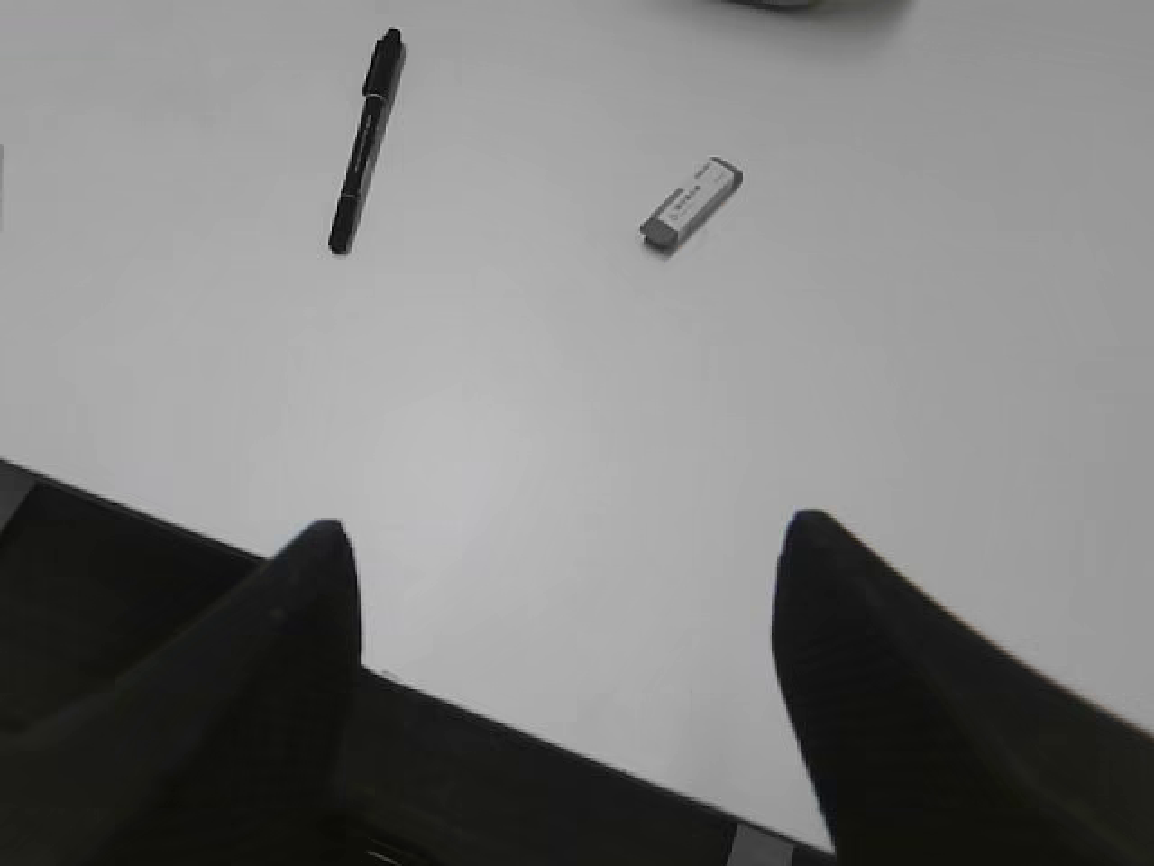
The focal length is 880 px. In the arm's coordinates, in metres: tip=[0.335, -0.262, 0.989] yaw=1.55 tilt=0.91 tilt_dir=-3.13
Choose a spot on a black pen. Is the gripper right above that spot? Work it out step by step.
Black pen: pixel (386, 64)
Spot straight below the gripper: (586, 755)
Offset right in the image ~ -0.094 m
Offset up in the image ~ 0.322 m
Image right, in the arm's axes = (cos(yaw), sin(yaw)) = (cos(1.55), sin(1.55)) = (0.021, 1.000)
Image up, in the arm's axes = (-sin(yaw), cos(yaw)) = (-1.000, 0.021)
Move = offset right * image right + offset up * image up = -0.094 * (0.021, 1.000) + 0.322 * (-1.000, 0.021) = (-0.324, -0.087) m
Target = tip + move = (0.335, -0.262) + (-0.324, -0.087) = (0.011, -0.349) m
Length of the move = sqrt((-0.324)**2 + (-0.087)**2) = 0.335 m
Lined up (within 0.02 m)? 0.335 >= 0.02, so no
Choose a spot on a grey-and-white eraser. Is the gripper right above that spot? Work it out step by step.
Grey-and-white eraser: pixel (714, 181)
Spot straight below the gripper: (586, 755)
Offset right in the image ~ 0.064 m
Offset up in the image ~ 0.245 m
Image right, in the arm's axes = (cos(yaw), sin(yaw)) = (cos(1.55), sin(1.55)) = (0.021, 1.000)
Image up, in the arm's axes = (-sin(yaw), cos(yaw)) = (-1.000, 0.021)
Move = offset right * image right + offset up * image up = 0.064 * (0.021, 1.000) + 0.245 * (-1.000, 0.021) = (-0.244, 0.069) m
Target = tip + move = (0.335, -0.262) + (-0.244, 0.069) = (0.091, -0.193) m
Length of the move = sqrt((-0.244)**2 + 0.069**2) = 0.254 m
Lined up (within 0.02 m)? 0.254 >= 0.02, so no
